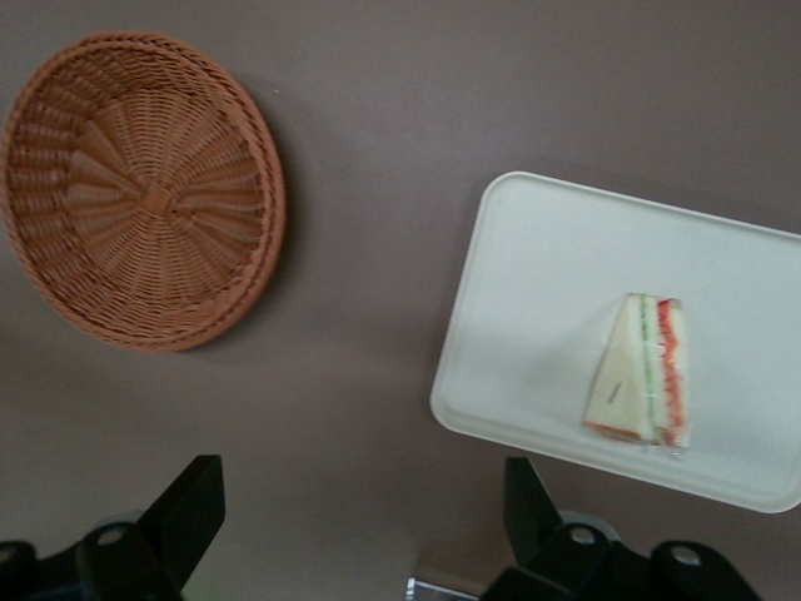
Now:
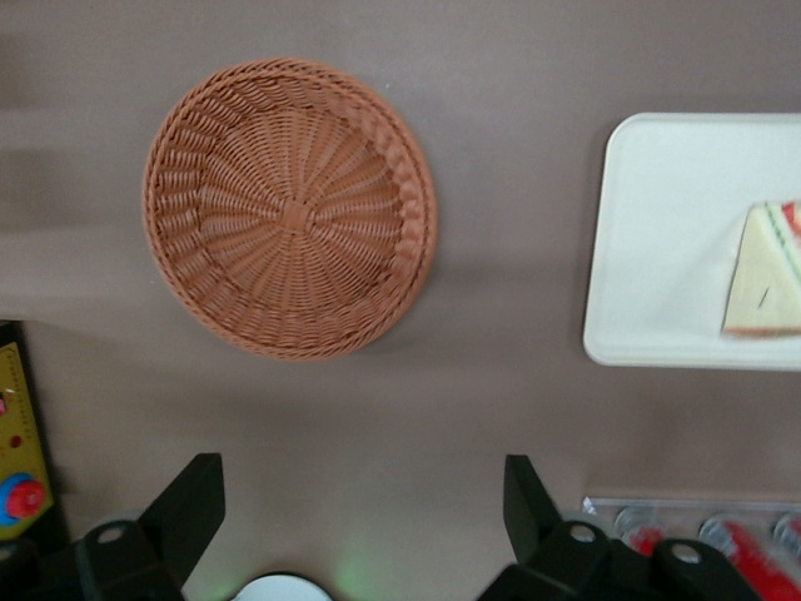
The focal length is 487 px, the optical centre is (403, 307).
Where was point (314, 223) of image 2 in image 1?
[174, 211]
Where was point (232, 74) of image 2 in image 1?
[108, 39]
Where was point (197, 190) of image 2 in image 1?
[69, 153]
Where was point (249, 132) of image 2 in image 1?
[130, 105]
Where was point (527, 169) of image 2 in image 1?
[401, 204]
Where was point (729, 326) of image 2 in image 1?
[587, 418]
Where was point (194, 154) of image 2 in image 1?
[69, 114]
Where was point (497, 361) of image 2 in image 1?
[341, 400]
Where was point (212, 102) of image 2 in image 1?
[87, 63]
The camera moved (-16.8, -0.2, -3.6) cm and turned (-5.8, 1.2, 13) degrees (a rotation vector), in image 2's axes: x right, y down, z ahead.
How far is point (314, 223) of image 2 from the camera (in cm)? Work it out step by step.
Same point in image 1: (174, 211)
Lens distortion: small
Corrected for the turn = (174, 211) rotated by (5.8, -1.2, -13) degrees = (135, 215)
Shift in x = 135 - 314 = -179 px
Pixels from centre = 135 - 403 = -268 px
Depth = (focal length × move right - pixels from centre × move ahead) / shift = (487 × (-16.8) - (-268) × (-3.6)) / (-179) = (-8181.6 - 964.8) / (-179) = -9146.4 / (-179) = 51.1 cm
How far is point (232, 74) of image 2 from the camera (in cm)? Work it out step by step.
Same point in image 1: (108, 39)
Lens distortion: small
Corrected for the turn = (108, 39) rotated by (5.8, -1.2, -13) degrees = (14, 49)
Shift in x = 14 - 232 = -218 px
Pixels from centre = 14 - 403 = -389 px
Depth = (focal length × move right - pixels from centre × move ahead) / shift = (487 × (-16.8) - (-389) × (-3.6)) / (-218) = (-8181.6 - 1400.4) / (-218) = -9582 / (-218) = 44.0 cm
